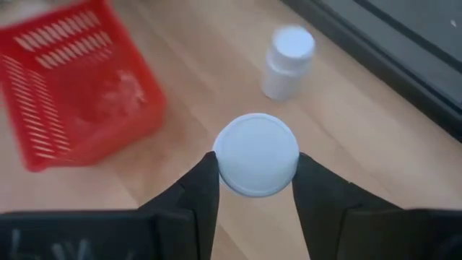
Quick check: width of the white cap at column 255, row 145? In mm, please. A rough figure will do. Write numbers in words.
thirty-three millimetres
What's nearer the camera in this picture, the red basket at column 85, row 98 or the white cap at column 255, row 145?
the white cap
